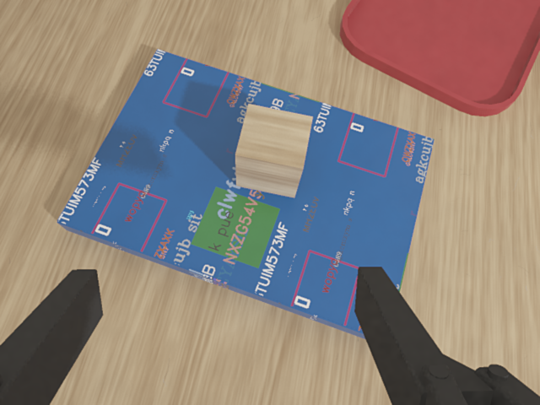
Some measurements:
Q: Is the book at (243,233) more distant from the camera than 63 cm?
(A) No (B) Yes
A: (A)
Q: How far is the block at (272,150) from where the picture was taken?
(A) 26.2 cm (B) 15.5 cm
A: (A)
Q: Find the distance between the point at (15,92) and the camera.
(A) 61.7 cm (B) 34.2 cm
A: (B)
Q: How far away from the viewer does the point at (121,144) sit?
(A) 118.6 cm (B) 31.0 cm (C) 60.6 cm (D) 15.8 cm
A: (B)
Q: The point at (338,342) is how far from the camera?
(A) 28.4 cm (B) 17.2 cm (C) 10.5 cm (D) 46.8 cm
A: (A)
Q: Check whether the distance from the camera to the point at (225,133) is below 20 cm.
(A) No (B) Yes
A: (A)
